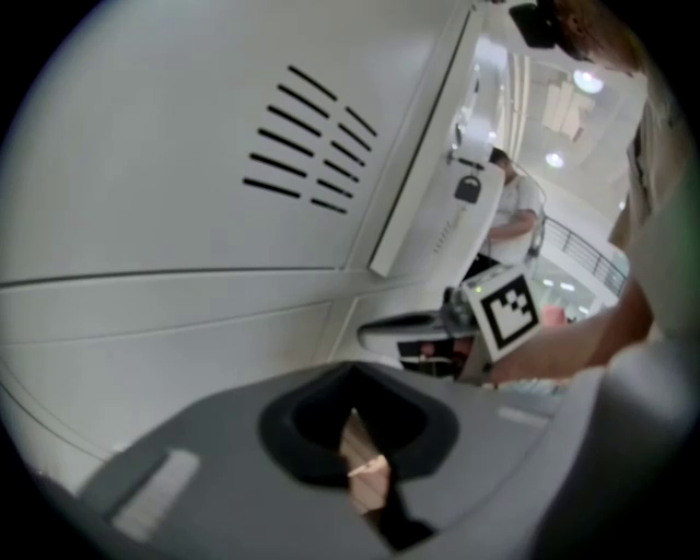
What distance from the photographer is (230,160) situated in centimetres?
4.8

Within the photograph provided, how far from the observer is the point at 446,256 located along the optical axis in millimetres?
395

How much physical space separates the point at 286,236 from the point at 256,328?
0.07m

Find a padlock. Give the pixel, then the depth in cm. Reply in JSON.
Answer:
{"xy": [468, 187], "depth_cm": 11.8}

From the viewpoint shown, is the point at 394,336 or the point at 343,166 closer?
the point at 343,166

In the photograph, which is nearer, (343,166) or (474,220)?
(343,166)

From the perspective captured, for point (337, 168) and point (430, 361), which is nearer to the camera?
point (337, 168)

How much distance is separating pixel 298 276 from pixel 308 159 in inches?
2.74

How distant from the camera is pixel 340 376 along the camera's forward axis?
0.09 meters

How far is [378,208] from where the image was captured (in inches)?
4.99

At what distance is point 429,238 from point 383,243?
0.10 m

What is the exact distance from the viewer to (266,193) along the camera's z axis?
6.6 cm

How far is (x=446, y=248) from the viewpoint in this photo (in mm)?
389

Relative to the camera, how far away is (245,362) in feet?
0.35

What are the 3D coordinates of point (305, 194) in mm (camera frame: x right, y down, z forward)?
(-24, -47, 80)

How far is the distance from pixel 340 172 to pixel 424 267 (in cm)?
24.9

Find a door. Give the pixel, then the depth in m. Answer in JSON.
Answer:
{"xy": [422, 165], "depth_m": 0.120}

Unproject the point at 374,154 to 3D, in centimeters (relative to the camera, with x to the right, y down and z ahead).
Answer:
(1.6, -8.5, 9.4)

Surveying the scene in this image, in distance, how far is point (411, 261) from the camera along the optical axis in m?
0.20
